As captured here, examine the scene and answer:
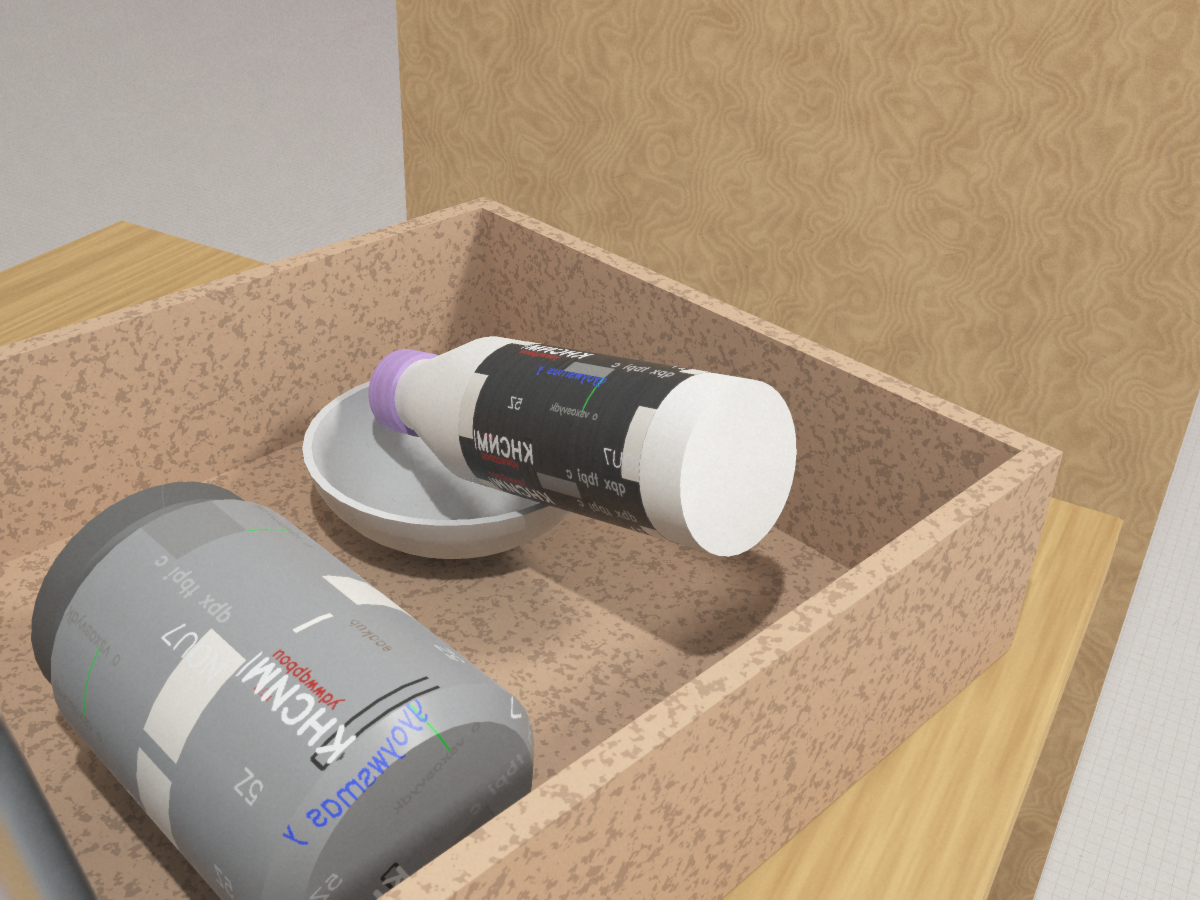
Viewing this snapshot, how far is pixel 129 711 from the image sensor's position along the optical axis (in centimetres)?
29.6

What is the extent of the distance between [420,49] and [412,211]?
11.9 centimetres

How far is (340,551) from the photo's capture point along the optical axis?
1.449 ft

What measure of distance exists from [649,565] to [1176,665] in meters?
1.263

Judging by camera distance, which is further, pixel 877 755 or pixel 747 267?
pixel 747 267

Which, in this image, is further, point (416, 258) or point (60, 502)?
point (416, 258)

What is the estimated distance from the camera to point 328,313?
19.06 inches

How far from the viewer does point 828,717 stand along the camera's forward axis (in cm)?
33.1

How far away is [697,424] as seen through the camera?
0.338m

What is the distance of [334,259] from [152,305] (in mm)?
70

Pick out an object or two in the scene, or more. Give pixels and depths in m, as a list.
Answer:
- jar [270, 699]: 0.277 m

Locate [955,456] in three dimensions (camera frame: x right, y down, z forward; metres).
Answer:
(0.109, 0.002, 0.393)

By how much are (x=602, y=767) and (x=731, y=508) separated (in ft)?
0.352

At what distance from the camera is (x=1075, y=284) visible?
716 mm

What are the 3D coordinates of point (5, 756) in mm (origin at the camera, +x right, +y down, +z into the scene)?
(-125, 65, 271)

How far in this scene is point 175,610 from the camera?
30.1cm

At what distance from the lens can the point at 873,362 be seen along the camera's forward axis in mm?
800

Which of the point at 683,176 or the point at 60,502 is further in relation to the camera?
the point at 683,176
